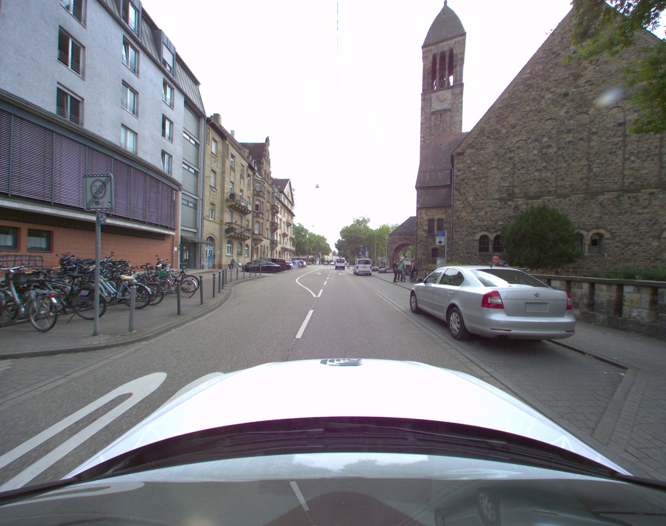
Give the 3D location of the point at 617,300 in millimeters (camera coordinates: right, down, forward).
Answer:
(6364, 830, 5559)

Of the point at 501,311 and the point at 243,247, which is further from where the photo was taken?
the point at 243,247

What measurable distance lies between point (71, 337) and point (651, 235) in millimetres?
28090

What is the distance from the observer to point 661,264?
15.7 metres

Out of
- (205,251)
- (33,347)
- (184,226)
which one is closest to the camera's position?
(33,347)

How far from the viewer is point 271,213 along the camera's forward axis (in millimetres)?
52775

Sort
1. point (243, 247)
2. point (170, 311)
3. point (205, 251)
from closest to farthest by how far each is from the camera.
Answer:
1. point (170, 311)
2. point (205, 251)
3. point (243, 247)

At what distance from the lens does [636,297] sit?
16.9 feet

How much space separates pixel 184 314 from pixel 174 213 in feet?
58.5

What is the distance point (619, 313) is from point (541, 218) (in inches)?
598

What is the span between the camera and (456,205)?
2111 centimetres

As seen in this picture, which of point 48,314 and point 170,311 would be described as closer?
point 48,314

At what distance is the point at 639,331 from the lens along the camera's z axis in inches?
199

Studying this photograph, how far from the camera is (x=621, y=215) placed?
16.8m

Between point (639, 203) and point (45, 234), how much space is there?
34.6m

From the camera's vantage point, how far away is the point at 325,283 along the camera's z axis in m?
17.5

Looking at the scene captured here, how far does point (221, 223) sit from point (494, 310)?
101ft

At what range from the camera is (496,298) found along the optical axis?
13.3 feet

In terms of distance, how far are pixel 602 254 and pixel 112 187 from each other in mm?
25927

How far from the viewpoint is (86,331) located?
494 centimetres

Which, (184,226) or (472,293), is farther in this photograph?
(184,226)

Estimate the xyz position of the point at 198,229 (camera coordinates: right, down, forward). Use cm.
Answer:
(-1350, -335, 2567)

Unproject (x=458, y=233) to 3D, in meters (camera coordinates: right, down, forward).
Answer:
(10.53, -2.41, 21.01)
